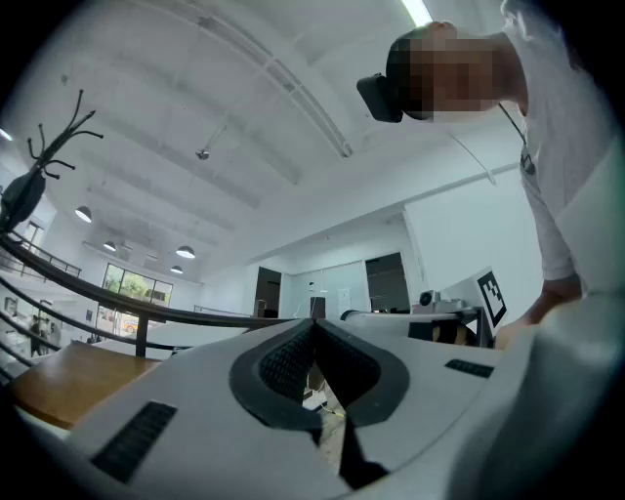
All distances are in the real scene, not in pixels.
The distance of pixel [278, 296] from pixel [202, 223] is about 426 cm.
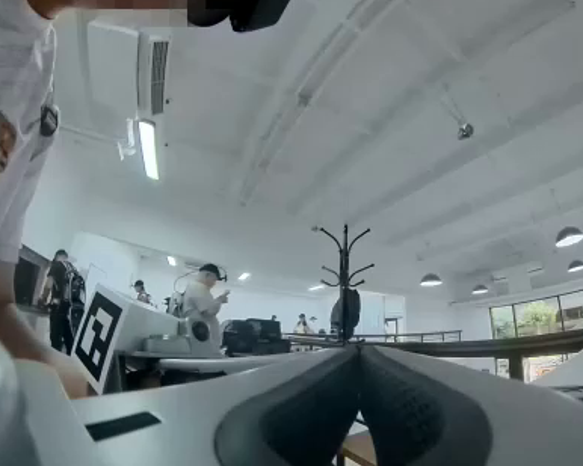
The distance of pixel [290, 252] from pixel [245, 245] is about 129 cm.
